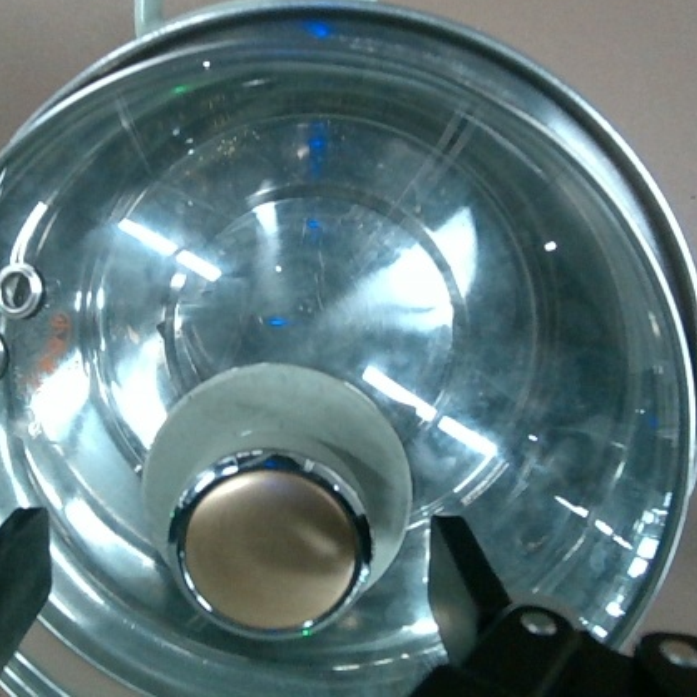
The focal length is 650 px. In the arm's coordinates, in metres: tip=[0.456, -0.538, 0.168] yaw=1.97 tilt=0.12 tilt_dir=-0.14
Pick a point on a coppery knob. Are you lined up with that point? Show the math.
Coppery knob: at (273, 539)
Where the gripper would land: (240, 548)
Offset right in the picture ~ 0.011 m
Offset up in the picture ~ 0.020 m
Picture right, in the arm's axes = (cos(yaw), sin(yaw)) = (cos(1.97), sin(1.97)) = (-0.389, 0.921)
Picture up, in the arm's axes = (-sin(yaw), cos(yaw)) = (-0.921, -0.389)
Move = offset right * picture right + offset up * picture up = 0.011 * (-0.389, 0.921) + 0.020 * (-0.921, -0.389) = (-0.023, 0.002) m
Goal = tip + move = (0.456, -0.538) + (-0.023, 0.002) = (0.433, -0.536) m
Length of the move = sqrt((-0.023)**2 + 0.002**2) = 0.023 m
Lined up (within 0.02 m)? 0.023 >= 0.02, so no
